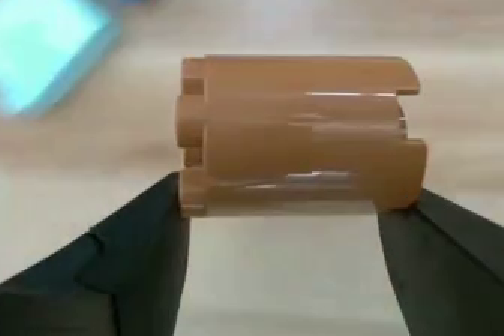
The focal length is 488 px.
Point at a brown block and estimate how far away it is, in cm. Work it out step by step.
Position in the image: (302, 132)
Edge pixels: (176, 137), (407, 131)
Apparent size = sqrt((407 - 176)^2 + (137 - 131)^2) = 231 px
True size: about 4.0 cm
Distance from the camera = focal length * true size / apparent size = 488 * 4.0 / 231 = 8.5 cm
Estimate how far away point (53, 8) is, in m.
0.155
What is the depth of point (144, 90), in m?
0.164
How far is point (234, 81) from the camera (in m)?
0.087
